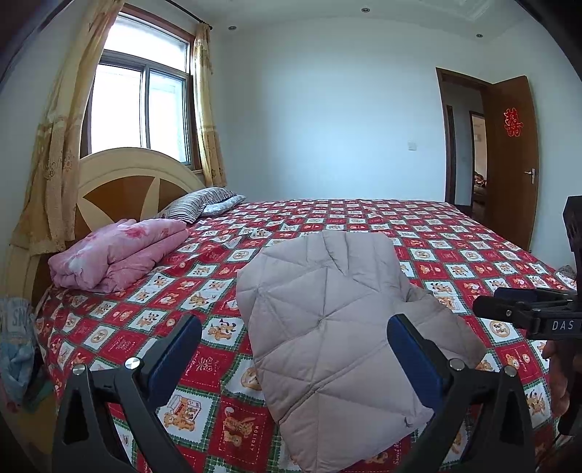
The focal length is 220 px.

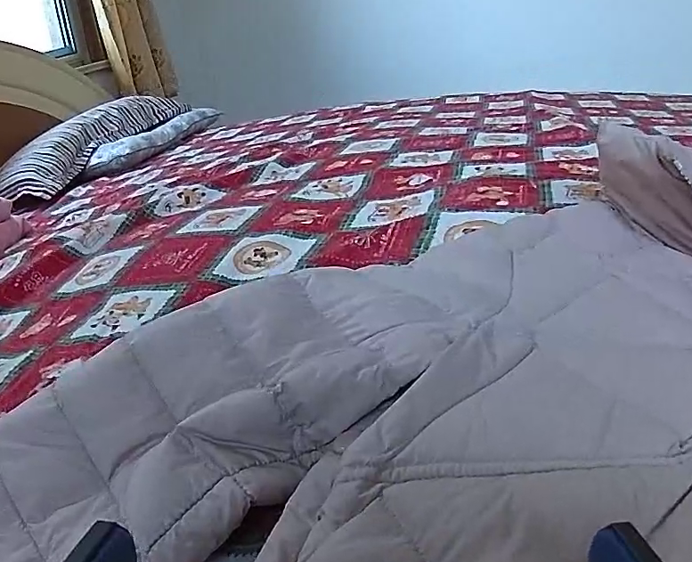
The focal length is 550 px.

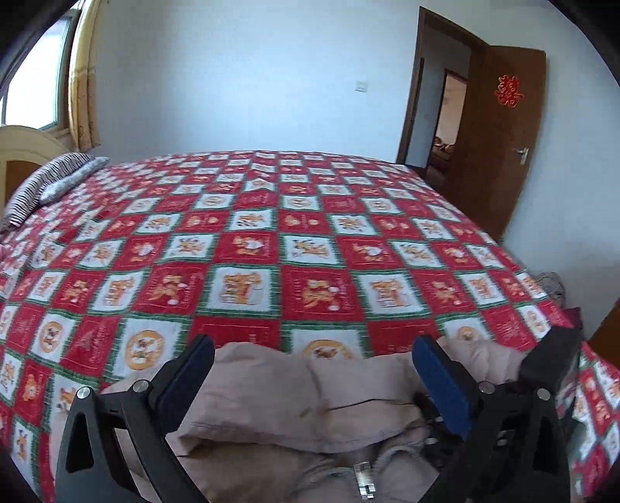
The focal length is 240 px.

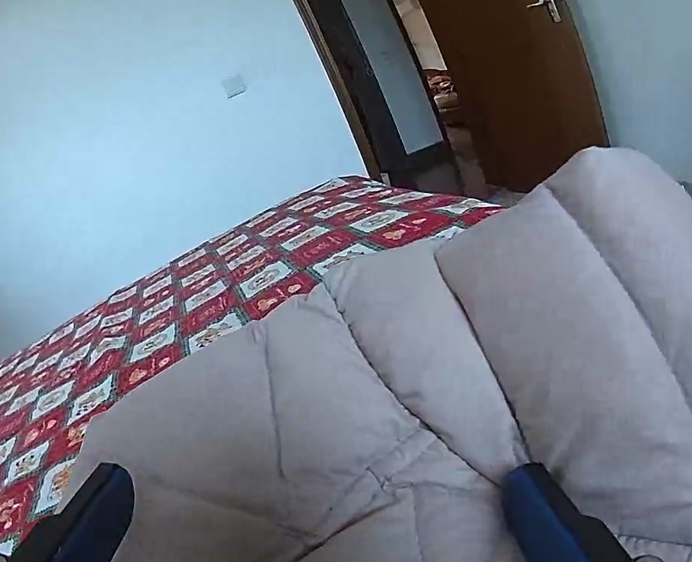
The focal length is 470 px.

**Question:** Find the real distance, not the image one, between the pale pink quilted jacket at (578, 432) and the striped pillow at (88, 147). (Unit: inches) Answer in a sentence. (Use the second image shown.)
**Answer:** The pale pink quilted jacket at (578, 432) and the striped pillow at (88, 147) sit about 50.9 inches from each other.

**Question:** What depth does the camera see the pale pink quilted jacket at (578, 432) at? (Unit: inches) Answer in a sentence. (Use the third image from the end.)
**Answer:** From the lens, the pale pink quilted jacket at (578, 432) is about 7.2 inches away.

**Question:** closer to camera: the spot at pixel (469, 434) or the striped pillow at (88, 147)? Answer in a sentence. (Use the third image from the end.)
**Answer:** Of the spot at pixel (469, 434) and the striped pillow at (88, 147), the shallower in depth is the spot at pixel (469, 434).

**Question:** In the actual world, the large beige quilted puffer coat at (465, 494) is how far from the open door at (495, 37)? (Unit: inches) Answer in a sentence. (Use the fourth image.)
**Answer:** Between the large beige quilted puffer coat at (465, 494) and the open door at (495, 37), the distance is 96.5 inches.

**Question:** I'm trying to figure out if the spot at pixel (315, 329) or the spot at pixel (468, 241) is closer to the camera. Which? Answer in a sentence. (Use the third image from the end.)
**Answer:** Between the spot at pixel (468, 241) and the spot at pixel (315, 329), the nearer to the camera turns out to be the spot at pixel (315, 329).

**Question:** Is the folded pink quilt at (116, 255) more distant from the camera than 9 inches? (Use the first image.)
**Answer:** yes

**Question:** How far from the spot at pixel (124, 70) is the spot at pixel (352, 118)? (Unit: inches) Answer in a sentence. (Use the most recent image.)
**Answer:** The spot at pixel (124, 70) lies at a distance from the spot at pixel (352, 118) of about 43.5 inches.

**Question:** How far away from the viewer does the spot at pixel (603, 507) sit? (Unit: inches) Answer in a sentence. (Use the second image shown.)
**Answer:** The depth of the spot at pixel (603, 507) is 5.9 inches.

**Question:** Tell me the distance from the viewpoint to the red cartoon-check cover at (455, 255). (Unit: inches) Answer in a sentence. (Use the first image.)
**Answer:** The camera is separated from the red cartoon-check cover at (455, 255) by 23.2 inches.

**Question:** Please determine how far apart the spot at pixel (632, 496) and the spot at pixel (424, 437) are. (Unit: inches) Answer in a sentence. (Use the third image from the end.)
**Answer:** The estimated distance from the spot at pixel (424, 437) to the spot at pixel (632, 496) is 3.1 inches.

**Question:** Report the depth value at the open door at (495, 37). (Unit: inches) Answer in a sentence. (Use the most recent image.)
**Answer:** The open door at (495, 37) is at a depth of 80.8 inches.

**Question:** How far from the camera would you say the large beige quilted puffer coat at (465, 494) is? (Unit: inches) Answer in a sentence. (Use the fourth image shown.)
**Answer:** The large beige quilted puffer coat at (465, 494) is at a depth of 3.9 inches.

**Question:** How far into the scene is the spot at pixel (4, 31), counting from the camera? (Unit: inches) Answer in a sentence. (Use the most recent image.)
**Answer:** The spot at pixel (4, 31) lies at roughly 58.6 inches from the camera.

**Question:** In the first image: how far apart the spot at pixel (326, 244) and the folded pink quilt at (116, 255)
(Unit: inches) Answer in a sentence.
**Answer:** The actual distance between the spot at pixel (326, 244) and the folded pink quilt at (116, 255) is close to 25.1 inches.

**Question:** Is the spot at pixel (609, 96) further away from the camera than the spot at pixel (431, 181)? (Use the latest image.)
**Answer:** no

